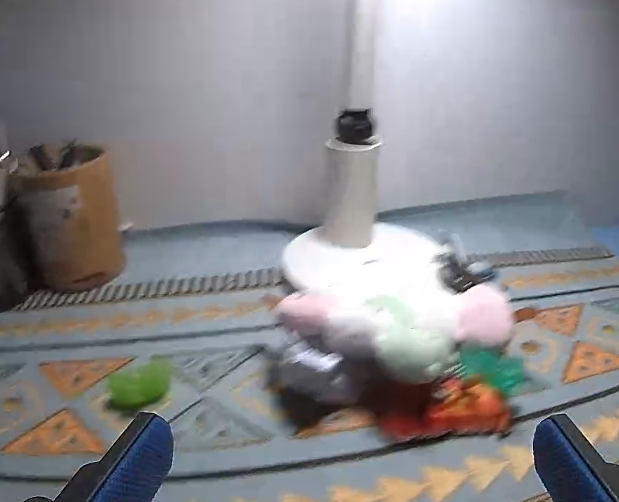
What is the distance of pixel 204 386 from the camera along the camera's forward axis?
0.281 meters

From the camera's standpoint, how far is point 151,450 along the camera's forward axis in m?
0.094

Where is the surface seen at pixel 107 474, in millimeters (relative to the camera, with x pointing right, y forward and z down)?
(-44, 75, 46)

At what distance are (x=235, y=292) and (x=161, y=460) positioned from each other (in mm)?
287

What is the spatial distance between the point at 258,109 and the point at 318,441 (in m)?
0.326

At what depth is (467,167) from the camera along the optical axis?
490mm

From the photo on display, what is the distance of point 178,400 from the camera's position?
0.270m

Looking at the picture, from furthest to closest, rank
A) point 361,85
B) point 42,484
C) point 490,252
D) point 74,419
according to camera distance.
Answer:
point 490,252, point 361,85, point 74,419, point 42,484

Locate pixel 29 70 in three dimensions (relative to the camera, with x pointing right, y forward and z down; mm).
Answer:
(-300, 361, -198)

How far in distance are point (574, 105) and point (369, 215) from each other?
33.0cm

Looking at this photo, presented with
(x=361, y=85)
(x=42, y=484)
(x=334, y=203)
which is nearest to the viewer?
(x=42, y=484)

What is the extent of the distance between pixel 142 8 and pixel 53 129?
15.6 cm

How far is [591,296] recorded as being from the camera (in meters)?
0.379

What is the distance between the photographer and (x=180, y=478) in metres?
0.215

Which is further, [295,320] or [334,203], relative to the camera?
[334,203]

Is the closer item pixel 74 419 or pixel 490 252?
pixel 74 419

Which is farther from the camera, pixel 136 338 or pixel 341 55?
pixel 341 55

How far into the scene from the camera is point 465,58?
0.430m

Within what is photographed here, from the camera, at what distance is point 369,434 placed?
0.804 ft

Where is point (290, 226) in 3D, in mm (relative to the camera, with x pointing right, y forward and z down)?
(-22, 488, -28)

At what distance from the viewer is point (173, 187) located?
1.482 ft

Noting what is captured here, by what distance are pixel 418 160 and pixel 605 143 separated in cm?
29.5

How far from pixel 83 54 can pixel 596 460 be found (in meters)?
0.489
